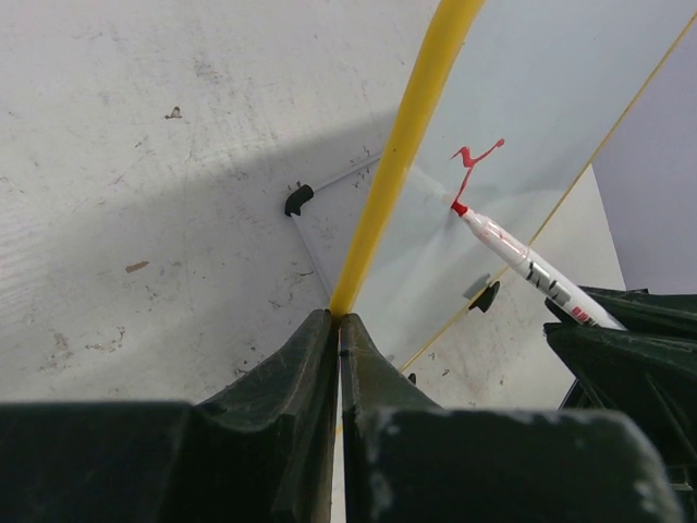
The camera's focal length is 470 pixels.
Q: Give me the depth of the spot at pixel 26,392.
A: 20.8 centimeters.
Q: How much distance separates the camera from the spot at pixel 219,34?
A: 30.2 centimeters.
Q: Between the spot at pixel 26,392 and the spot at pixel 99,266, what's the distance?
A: 6.5 centimeters.
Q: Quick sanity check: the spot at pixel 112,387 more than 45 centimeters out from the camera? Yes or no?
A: No.
